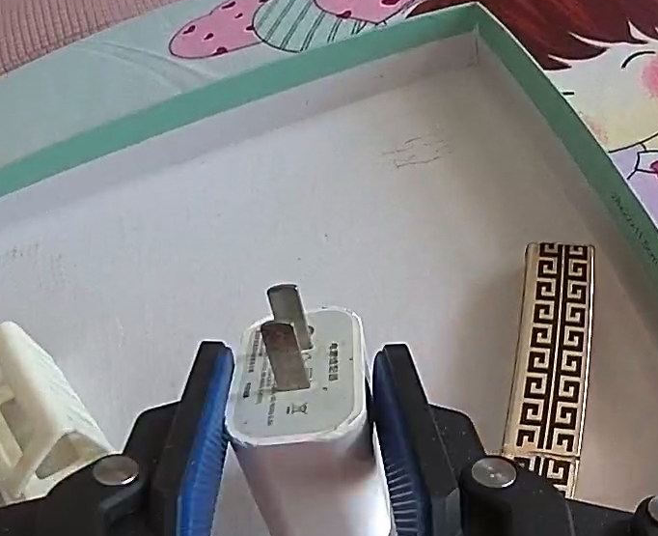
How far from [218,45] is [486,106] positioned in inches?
5.64

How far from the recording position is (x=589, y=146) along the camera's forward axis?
0.564 ft

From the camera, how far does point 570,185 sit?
0.188 metres

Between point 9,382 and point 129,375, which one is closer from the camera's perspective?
point 9,382

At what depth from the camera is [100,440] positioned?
156 millimetres

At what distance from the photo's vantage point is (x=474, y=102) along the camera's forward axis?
0.224m

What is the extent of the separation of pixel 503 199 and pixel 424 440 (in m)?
0.128

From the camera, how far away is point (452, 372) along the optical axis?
0.169 metres

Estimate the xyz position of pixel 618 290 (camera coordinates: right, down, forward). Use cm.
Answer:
(8.9, 0.9, 16.8)

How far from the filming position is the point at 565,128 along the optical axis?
0.182 meters

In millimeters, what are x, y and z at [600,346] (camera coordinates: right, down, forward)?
(80, 24, 161)

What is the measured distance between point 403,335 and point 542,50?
14.1 centimetres

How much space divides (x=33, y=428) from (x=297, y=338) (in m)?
0.097

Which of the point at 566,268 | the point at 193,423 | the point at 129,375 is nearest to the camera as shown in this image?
the point at 193,423

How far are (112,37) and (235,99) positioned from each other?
0.509 feet

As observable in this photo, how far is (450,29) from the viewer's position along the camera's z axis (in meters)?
0.220

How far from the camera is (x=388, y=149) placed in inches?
8.68

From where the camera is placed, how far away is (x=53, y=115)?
0.286 metres

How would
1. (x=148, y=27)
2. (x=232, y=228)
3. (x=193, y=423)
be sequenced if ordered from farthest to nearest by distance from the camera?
(x=148, y=27)
(x=232, y=228)
(x=193, y=423)

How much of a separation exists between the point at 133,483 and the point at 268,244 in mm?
135

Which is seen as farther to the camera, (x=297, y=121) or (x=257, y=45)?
(x=257, y=45)

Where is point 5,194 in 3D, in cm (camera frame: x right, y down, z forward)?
(-13.9, -2.9, 22.8)
